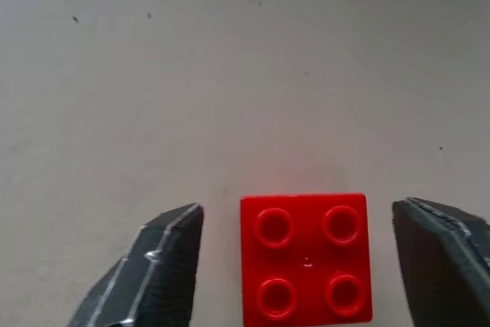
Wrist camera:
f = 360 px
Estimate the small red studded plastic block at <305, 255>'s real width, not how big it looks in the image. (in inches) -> 1.3
